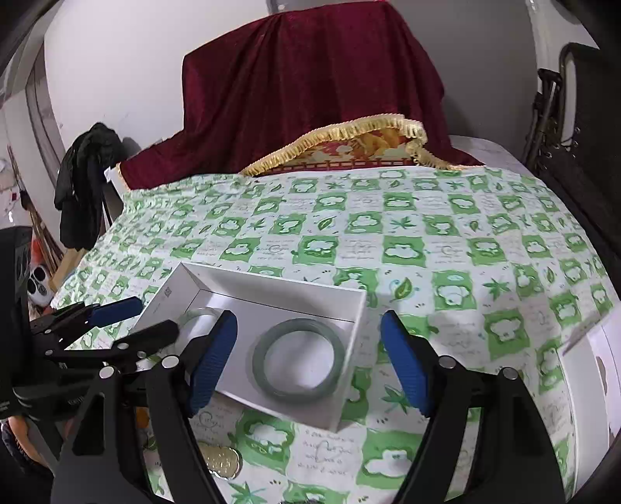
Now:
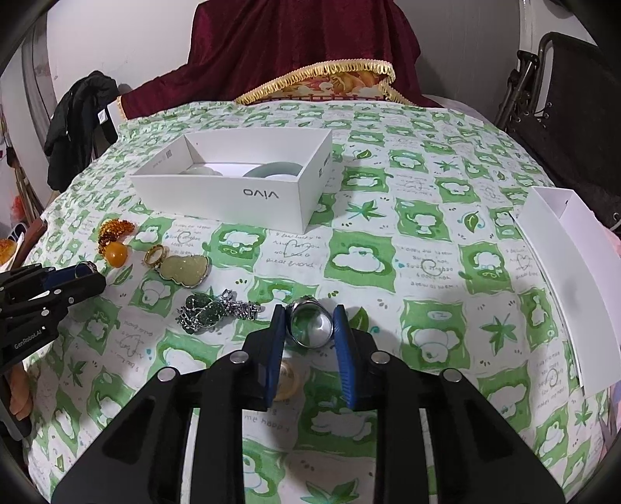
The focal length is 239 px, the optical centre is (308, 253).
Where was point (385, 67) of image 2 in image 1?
[415, 129]
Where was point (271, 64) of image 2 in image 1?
[278, 127]
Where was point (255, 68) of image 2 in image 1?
[259, 134]
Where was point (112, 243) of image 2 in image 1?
hidden
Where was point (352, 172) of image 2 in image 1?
hidden
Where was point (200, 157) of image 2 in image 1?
[206, 287]
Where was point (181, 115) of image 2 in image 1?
[185, 190]
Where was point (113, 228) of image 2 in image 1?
hidden
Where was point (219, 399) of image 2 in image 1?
on the gripper
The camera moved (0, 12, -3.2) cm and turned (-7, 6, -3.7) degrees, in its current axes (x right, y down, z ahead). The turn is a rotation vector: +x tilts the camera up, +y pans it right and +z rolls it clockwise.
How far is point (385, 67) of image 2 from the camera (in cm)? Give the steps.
Same point in image 1: (415, 129)
Lens distortion: too large to triangulate
Depth ~ 29.7 cm
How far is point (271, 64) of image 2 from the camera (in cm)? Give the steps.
Same point in image 1: (278, 127)
Lens distortion: too large to triangulate
Depth ~ 37.0 cm
